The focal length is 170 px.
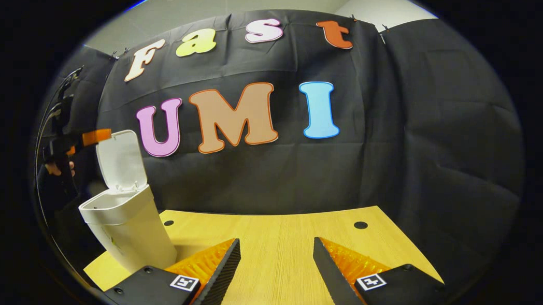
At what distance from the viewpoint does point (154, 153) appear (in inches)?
29.10

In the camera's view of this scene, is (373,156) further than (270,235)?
Yes

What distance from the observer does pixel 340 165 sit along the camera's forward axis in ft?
2.321

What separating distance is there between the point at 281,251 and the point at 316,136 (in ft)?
1.726

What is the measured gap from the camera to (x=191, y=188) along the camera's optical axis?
756 millimetres

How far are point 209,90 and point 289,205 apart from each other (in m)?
0.707

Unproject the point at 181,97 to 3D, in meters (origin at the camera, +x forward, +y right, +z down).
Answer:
(0.716, -0.434, -0.328)

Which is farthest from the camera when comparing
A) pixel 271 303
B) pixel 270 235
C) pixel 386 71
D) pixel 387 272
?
pixel 386 71

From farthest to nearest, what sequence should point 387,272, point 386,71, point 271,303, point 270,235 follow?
point 386,71, point 270,235, point 271,303, point 387,272

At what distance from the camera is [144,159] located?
29.06 inches

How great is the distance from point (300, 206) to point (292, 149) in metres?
0.296

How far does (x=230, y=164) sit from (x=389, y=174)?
76.3 cm

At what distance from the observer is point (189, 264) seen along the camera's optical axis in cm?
7.8

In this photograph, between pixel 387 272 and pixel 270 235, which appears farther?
pixel 270 235

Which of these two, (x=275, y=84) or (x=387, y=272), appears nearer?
(x=387, y=272)

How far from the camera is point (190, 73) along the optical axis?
0.708 meters

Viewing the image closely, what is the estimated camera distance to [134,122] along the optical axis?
2.213 feet

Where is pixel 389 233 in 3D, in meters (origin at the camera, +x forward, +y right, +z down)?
(0.443, 0.439, 0.309)

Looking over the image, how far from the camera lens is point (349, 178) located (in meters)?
0.709

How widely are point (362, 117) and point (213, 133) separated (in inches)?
26.25

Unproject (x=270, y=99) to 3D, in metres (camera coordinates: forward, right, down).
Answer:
(0.703, -0.003, -0.259)

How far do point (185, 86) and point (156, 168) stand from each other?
492mm

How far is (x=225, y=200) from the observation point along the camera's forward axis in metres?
0.752
